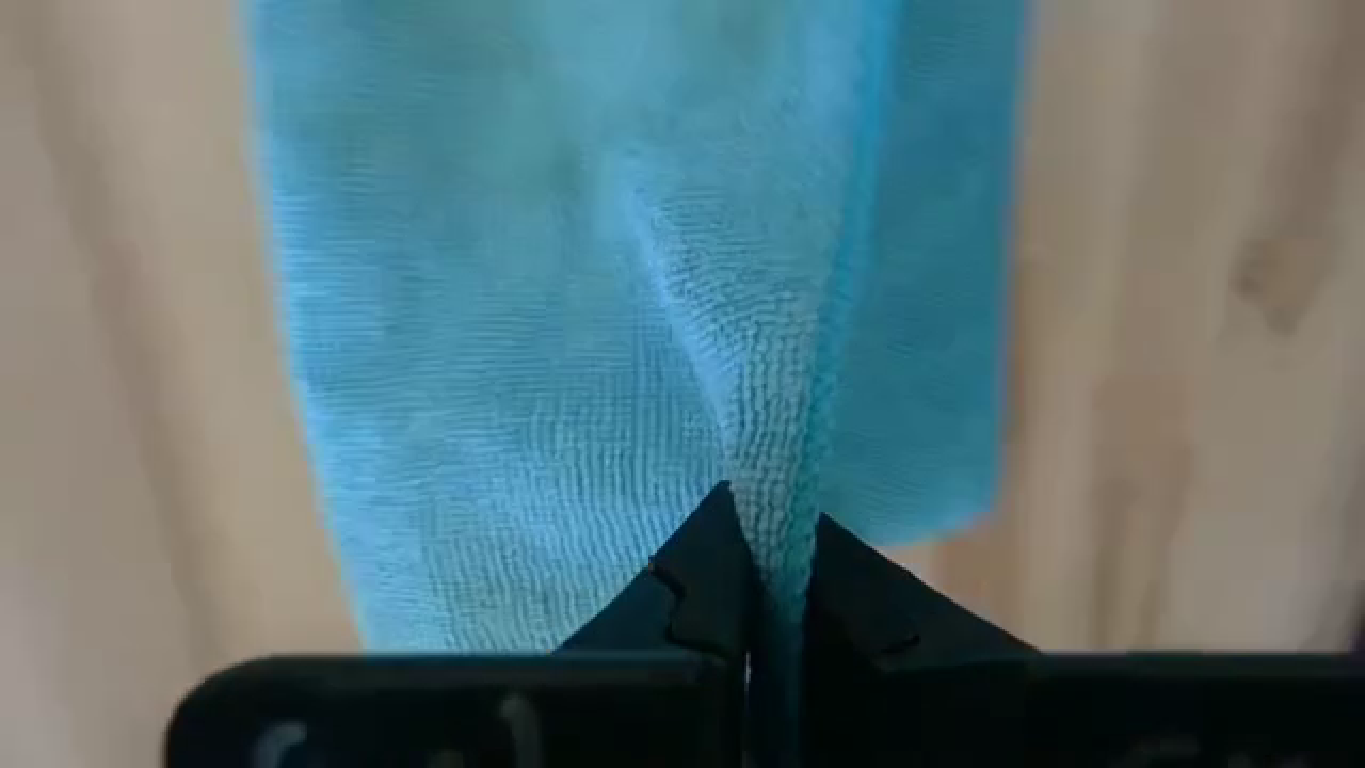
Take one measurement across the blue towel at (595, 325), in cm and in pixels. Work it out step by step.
Physical span ≈ 17.0 cm
Opposite edges: (286, 325), (1003, 325)
Span in pixels = 1003 - 286 = 717 px
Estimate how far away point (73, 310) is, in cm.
12.9
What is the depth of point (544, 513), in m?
0.161
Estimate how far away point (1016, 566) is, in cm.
20.9
